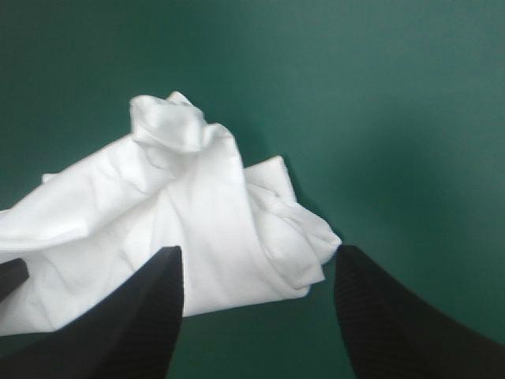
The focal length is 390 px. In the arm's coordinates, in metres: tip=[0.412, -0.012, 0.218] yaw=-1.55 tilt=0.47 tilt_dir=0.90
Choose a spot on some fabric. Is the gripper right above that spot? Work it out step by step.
Fabric: at (169, 185)
Where the gripper would land: (331, 209)
Offset right in the picture ~ -0.098 m
Offset up in the picture ~ 0.013 m
Picture right, in the arm's axes = (cos(yaw), sin(yaw)) = (cos(-1.55), sin(-1.55)) = (0.021, -1.000)
Picture up, in the arm's axes = (-sin(yaw), cos(yaw)) = (1.000, 0.021)
Move = offset right * picture right + offset up * picture up = -0.098 * (0.021, -1.000) + 0.013 * (1.000, 0.021) = (0.011, 0.098) m
Goal = tip + move = (0.412, -0.012) + (0.011, 0.098) = (0.423, 0.086) m
Distance to move = sqrt(0.011**2 + 0.098**2) = 0.099 m
Lined up (within 0.02 m)? 0.099 >= 0.02, so no
